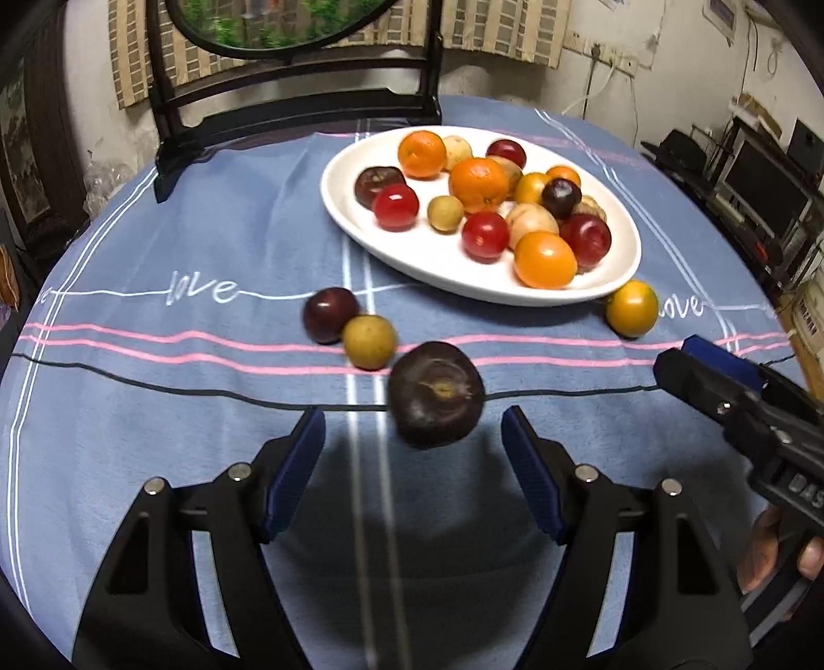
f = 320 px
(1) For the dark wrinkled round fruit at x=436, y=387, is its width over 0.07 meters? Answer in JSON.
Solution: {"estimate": false}
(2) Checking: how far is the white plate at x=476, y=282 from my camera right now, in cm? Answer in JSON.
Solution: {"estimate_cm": 15}
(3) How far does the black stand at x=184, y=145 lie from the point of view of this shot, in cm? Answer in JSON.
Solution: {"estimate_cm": 28}
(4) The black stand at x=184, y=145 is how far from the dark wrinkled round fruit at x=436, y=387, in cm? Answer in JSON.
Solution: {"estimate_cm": 43}
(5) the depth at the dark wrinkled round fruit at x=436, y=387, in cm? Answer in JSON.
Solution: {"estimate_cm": 13}
